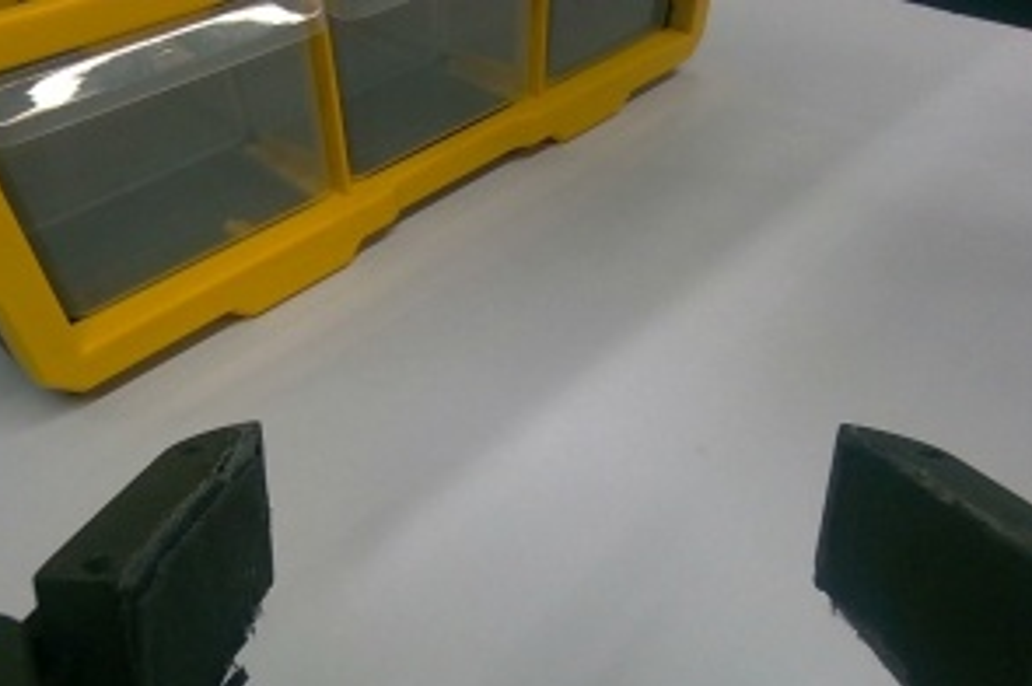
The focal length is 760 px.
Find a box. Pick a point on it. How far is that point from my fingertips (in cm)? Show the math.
Where the fingertips would meet: pixel (544, 470), depth: about 11.4 cm
Box: pixel (152, 141), depth: about 24.5 cm
Ahead = object depth - fingertip depth = 24.5 - 11.4 = 13.1 cm
Right of the fingertips: about -11.6 cm
Down from the fingertips: about -9.8 cm
Straight-line distance = sqrt(ahead^2 + right^2 + down^2) = sqrt(13.1^2 + (-11.6)^2 + (-9.8)^2) = 20.1 cm
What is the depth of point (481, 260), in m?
0.33
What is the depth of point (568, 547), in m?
0.23
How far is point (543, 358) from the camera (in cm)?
28.6
